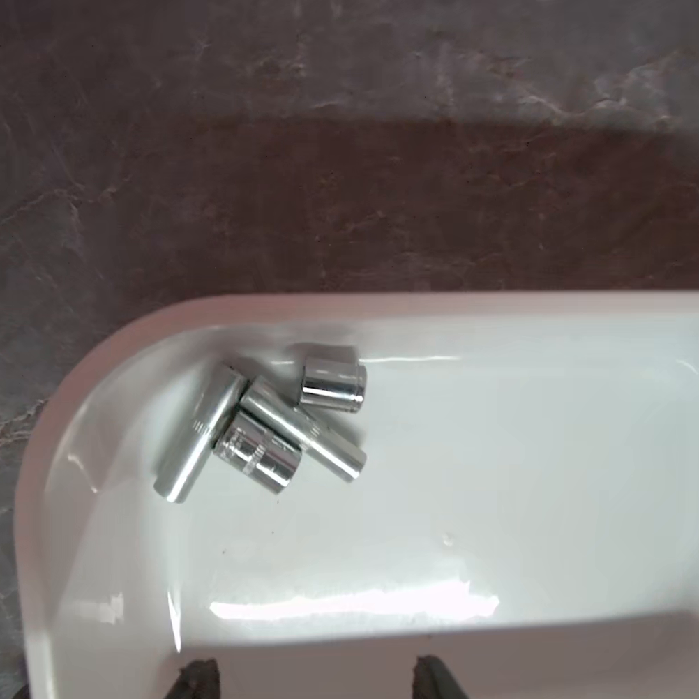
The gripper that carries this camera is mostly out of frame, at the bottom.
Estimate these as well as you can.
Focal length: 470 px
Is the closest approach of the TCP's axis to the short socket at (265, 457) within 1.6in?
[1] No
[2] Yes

2

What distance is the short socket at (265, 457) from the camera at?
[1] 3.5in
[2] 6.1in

2

